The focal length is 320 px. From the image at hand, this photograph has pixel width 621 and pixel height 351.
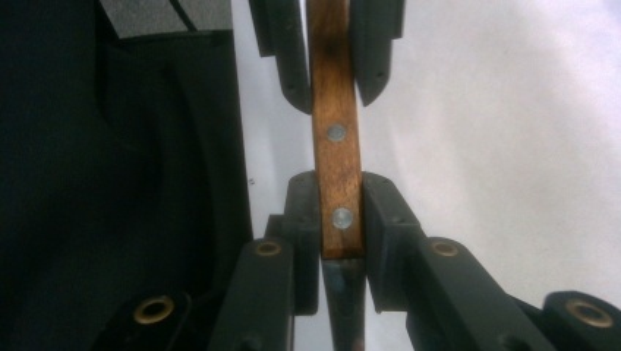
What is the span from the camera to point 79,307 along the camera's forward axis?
0.152m

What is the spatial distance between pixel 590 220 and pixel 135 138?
24.0cm

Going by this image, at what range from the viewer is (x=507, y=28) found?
174 mm

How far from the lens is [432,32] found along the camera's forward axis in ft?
0.572

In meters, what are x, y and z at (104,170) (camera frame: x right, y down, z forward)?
(-0.111, -0.003, 0.171)

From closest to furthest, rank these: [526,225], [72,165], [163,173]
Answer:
[526,225] < [72,165] < [163,173]

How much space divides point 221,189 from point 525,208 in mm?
160

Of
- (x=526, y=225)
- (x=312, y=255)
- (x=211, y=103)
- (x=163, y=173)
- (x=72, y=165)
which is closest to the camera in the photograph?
(x=312, y=255)

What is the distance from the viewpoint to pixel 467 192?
0.476ft

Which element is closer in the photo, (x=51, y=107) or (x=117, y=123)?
(x=51, y=107)

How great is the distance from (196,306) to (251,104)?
11.9 cm

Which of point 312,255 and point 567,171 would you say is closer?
point 312,255

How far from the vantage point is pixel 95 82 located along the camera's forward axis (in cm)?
19.2

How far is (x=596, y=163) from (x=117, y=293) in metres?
0.240

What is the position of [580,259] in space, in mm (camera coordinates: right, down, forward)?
(115, 36, 135)

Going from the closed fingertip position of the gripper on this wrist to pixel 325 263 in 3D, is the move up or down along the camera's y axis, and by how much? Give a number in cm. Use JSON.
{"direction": "down", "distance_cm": 1.7}

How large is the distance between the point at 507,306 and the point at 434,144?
11.1 cm

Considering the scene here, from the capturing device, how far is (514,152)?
5.94 inches

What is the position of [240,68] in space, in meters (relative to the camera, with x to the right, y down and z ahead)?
(-0.037, -0.058, 0.170)

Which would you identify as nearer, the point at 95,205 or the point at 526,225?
the point at 526,225

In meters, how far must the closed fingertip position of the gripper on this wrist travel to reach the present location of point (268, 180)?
0.047

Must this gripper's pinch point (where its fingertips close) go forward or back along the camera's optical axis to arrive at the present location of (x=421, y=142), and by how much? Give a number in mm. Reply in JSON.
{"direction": "forward", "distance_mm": 41}

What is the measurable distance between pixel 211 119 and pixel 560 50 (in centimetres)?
21.1

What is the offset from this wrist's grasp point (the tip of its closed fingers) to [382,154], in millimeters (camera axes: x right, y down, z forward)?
(26, -17, 40)

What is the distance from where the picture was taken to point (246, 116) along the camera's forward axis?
16.1 centimetres

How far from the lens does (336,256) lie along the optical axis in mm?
83

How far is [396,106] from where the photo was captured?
161 mm
